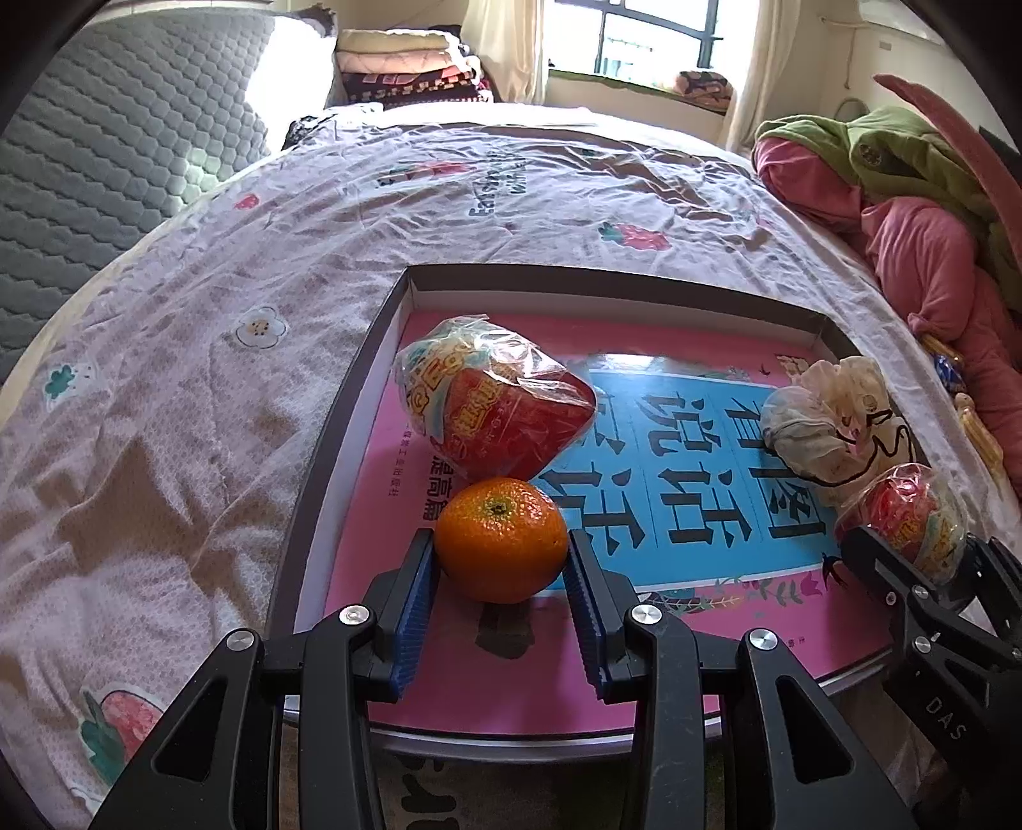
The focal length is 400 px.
Prompt: Looking at this photo, what's the depth of the small round orange mandarin (centimeters)? Use a full sentence.
Response: The depth of the small round orange mandarin is 10.2 cm.

Prompt: Give me the width of the small round orange mandarin, please. In centimeters, please. Use a full sentence.
Response: The real width of the small round orange mandarin is roughly 3.6 cm.

